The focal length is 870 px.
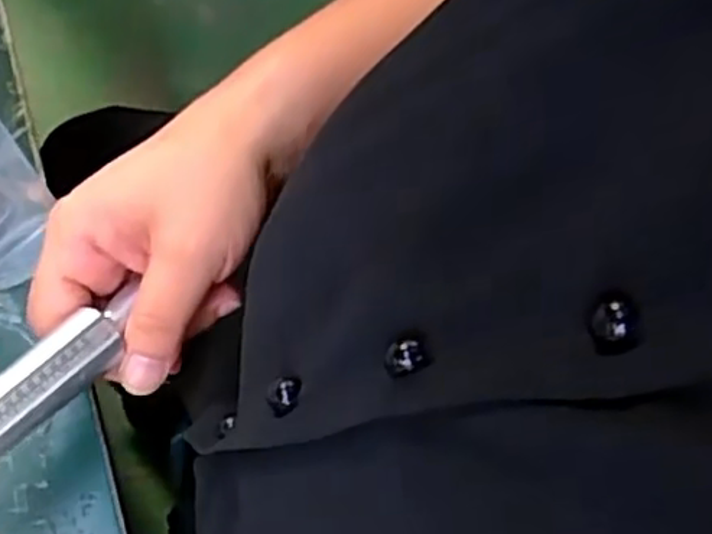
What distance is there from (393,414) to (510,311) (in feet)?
0.115

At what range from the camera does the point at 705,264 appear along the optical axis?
18.3 centimetres

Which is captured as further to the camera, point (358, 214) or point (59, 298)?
point (59, 298)

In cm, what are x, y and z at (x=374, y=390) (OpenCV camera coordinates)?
(0.4, 3.0, 21.4)

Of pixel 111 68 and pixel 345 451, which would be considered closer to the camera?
pixel 345 451

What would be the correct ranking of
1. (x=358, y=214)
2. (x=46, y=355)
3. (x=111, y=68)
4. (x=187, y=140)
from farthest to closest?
(x=111, y=68), (x=187, y=140), (x=46, y=355), (x=358, y=214)

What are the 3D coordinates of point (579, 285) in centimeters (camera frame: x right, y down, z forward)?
(4.7, 0.5, 19.5)

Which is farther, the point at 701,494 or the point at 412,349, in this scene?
the point at 412,349

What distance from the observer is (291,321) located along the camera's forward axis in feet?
0.815

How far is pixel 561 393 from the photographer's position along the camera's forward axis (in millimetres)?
186

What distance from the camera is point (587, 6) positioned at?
0.218 metres

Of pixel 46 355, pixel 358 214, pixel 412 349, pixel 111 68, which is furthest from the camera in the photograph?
pixel 111 68

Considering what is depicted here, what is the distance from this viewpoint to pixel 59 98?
48.68 inches

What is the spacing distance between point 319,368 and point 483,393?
0.172 feet

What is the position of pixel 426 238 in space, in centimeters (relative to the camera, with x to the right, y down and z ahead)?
(1.7, -0.6, 22.4)

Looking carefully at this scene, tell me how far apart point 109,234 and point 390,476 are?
0.144m

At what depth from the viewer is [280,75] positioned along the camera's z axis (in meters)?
0.328

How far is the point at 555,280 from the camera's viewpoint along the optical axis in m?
0.199

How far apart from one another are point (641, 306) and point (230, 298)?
180 mm

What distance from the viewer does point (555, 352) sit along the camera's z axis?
0.629 ft

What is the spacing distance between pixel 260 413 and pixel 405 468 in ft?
0.184

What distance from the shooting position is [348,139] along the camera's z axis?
26.6cm
